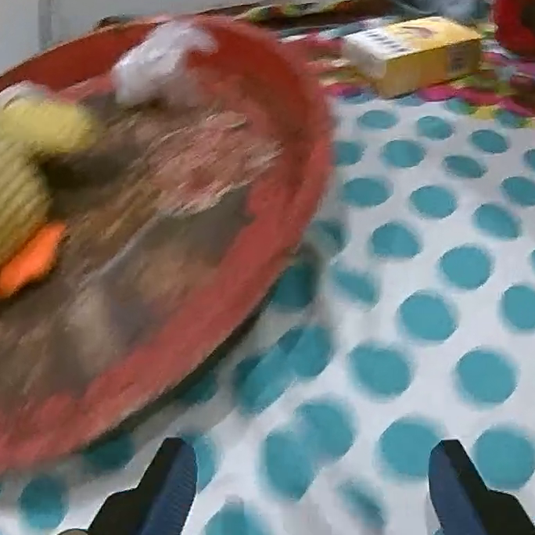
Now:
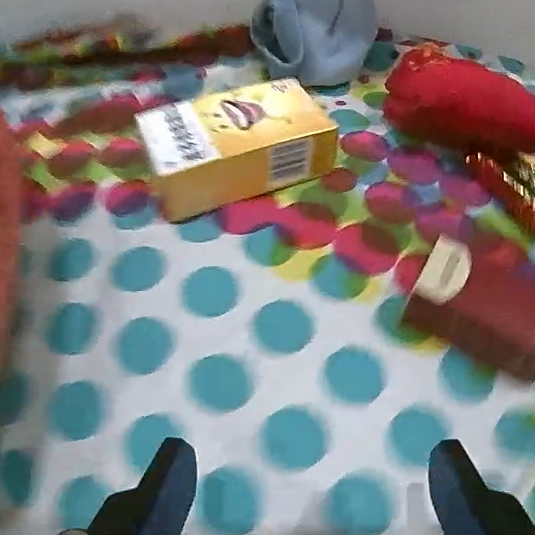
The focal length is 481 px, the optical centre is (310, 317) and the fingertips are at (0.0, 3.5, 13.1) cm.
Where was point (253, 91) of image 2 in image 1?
[416, 22]
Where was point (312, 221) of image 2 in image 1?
[481, 94]
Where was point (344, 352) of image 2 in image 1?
[532, 151]
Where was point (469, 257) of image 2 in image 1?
out of view
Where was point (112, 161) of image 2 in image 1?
[323, 72]
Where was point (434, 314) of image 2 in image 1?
out of view
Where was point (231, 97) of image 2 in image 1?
[404, 25]
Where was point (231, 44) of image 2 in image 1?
[373, 8]
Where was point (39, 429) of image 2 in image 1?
[341, 204]
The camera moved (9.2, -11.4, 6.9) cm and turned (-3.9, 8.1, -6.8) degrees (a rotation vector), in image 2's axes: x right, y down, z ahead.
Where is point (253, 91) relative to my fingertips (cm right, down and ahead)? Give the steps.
In image 1: (416, 22)
Lens distortion: too large to triangulate
Depth ≈ 22.3 cm
Right of the camera ≈ -2.9 cm
Down from the camera ≈ -11.5 cm
From the fingertips = (right, down, depth) - fingertips = (-2.9, -11.5, 22.3) - (0.0, 3.5, 13.1) = (-2.9, -15.0, 9.2) cm
If I closed now, would that point be between the fingertips? no
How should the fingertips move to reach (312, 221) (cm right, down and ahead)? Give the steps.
In image 1: (481, 94)
Lens distortion: too large to triangulate
Depth ≈ 21.9 cm
Right of the camera = (x - centre x) * depth / focal length = (312 - 310) * 21.9 / 481 = 0.1 cm
Down from the camera = (y - centre y) * depth / focal length = (221 - 317) * 21.9 / 481 = -4.4 cm
From the fingertips = (right, down, depth) - fingertips = (0.1, -4.4, 21.9) - (0.0, 3.5, 13.1) = (0.1, -7.9, 8.8) cm
If I closed now, would that point be between the fingertips? no
